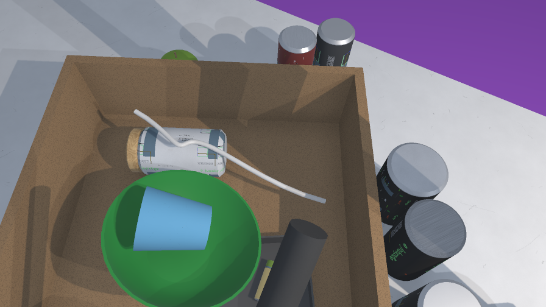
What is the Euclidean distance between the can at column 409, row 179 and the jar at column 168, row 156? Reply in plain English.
It's about 0.306 m.
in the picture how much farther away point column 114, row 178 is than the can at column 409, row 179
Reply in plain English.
I'd say 0.105 m.
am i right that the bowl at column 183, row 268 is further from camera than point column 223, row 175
no
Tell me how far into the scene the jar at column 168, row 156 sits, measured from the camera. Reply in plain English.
It's 0.513 m away.
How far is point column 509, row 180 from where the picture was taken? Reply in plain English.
Around 0.583 m.
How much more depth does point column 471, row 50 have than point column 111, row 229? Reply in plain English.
By about 1.169 m.
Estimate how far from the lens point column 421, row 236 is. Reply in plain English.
It's 0.408 m away.
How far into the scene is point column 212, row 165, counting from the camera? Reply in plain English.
0.518 m, roughly.
